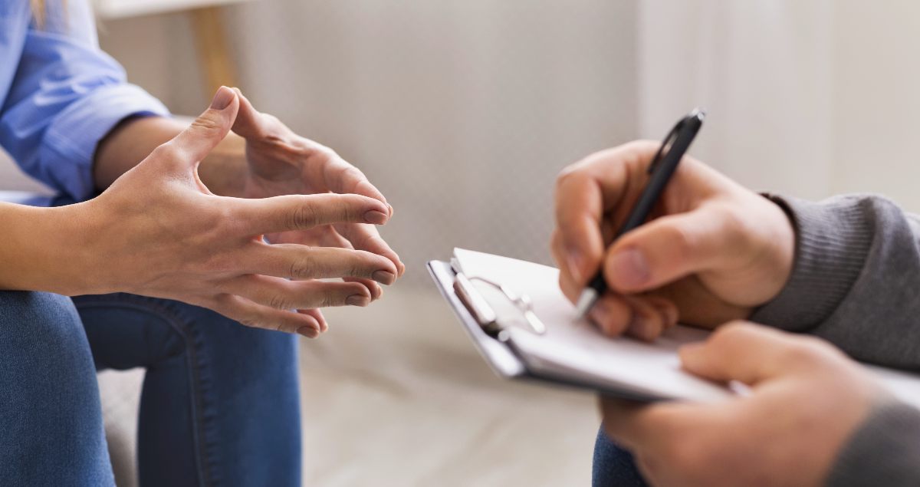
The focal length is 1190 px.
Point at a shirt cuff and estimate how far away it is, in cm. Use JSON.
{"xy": [819, 261], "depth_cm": 63.2}
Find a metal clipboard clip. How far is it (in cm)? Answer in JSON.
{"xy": [487, 310], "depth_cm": 60.4}
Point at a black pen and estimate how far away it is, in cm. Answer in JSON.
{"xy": [648, 193], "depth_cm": 62.9}
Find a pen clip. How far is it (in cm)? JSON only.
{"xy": [675, 136], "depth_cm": 64.2}
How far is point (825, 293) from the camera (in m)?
0.637
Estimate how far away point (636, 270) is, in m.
0.584
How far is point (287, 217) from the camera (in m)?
0.723
